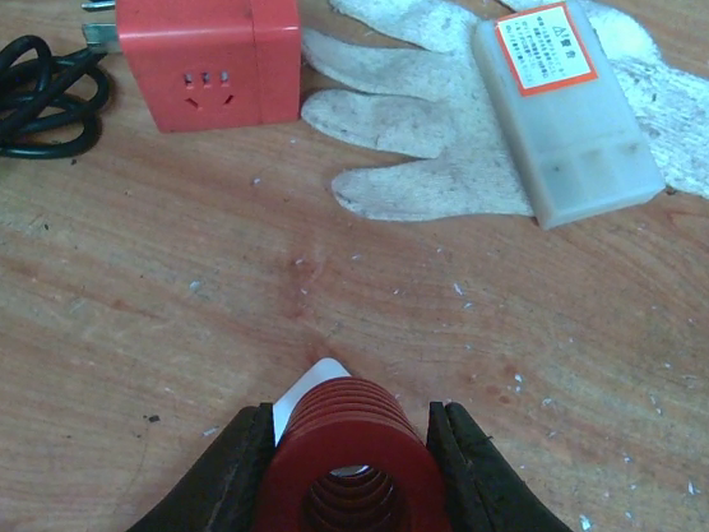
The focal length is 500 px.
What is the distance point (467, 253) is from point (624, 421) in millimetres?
90

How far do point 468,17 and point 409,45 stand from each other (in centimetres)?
3.1

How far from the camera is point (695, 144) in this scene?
0.230 meters

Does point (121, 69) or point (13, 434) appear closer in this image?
point (13, 434)

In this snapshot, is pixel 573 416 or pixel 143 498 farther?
pixel 573 416

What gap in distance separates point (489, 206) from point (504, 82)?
53 mm

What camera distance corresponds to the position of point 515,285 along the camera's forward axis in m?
0.208

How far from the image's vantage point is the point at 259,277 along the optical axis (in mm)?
196

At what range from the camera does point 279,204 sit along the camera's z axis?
0.206 meters

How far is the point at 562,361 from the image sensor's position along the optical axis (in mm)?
201

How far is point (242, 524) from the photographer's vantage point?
69 mm

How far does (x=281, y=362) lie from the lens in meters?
0.188

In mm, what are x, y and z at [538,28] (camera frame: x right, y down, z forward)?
(82, -105, 217)

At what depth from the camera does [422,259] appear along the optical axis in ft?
0.677

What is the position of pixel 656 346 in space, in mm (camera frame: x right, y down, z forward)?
(126, 34, 208)

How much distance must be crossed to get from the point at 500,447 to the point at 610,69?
0.535ft
